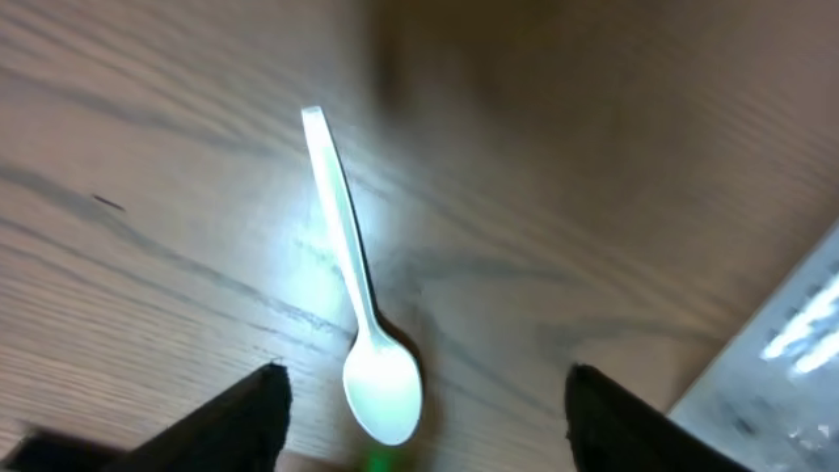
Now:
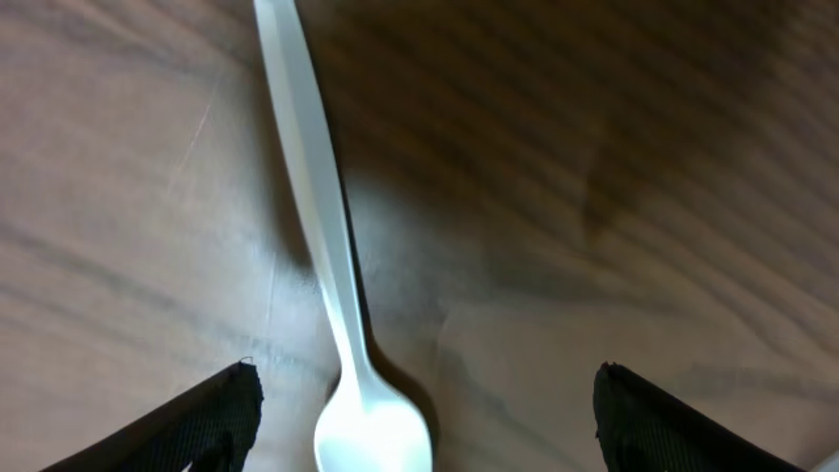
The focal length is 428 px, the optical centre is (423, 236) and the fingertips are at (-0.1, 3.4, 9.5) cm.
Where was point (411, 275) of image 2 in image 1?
[397, 263]
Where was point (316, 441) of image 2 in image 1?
[344, 380]
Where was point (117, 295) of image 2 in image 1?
[219, 287]
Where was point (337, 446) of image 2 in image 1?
[359, 383]
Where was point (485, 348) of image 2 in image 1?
[448, 308]
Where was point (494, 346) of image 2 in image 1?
[454, 307]
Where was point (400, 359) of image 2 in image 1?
[394, 318]
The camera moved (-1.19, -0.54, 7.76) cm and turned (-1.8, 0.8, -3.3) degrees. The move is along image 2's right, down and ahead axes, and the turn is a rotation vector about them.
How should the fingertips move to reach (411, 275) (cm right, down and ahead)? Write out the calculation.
Same point in image 1: (397, 263)
Lens distortion: small
Corrected for the turn = (397, 263) rotated by (1.8, -0.8, 3.3) degrees = (390, 248)
Disparity in y = 248 - 275 = -27 px
Pixels from centre = 248 - 236 = 12 px
Depth = (focal length * move down - pixels from centre * move ahead) / disparity = (428 * (-0.54) - 12 * 7.76) / (-27) = (-231.12 - 93.12) / (-27) = -324.24 / (-27) = 12.0 cm
Right of the camera = (x - centre x) * depth / focal length = (411 - 423) * 12.0 / 428 = -0.3 cm
Down from the camera = (y - centre y) * depth / focal length = (275 - 236) * 12.0 / 428 = 1.1 cm
Offset = (right, down, depth) - fingertips = (-0.3, 1.1, 12.0) - (-0.1, 3.4, 9.5) = (-0.2, -2.3, 2.5) cm
Between the fingers? no
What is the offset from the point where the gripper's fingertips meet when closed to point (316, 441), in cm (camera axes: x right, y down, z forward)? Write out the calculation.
Same point in image 1: (344, 380)
Lens distortion: small
Corrected for the turn = (344, 380) rotated by (1.8, -0.8, 3.3) degrees = (331, 361)
Disparity in y = 361 - 441 = -80 px
Pixels from centre = 361 - 236 = 125 px
Depth = (focal length * move down - pixels from centre * move ahead) / disparity = (428 * (-0.54) - 125 * 7.76) / (-80) = (-231.12 - 970) / (-80) = -1201.12 / (-80) = 15.0 cm
Right of the camera = (x - centre x) * depth / focal length = (316 - 423) * 15.0 / 428 = -3.8 cm
Down from the camera = (y - centre y) * depth / focal length = (441 - 236) * 15.0 / 428 = 7.2 cm
Offset = (right, down, depth) - fingertips = (-3.8, 7.2, 15.0) - (-0.1, 3.4, 9.5) = (-3.7, 3.8, 5.5) cm
Between the fingers? no
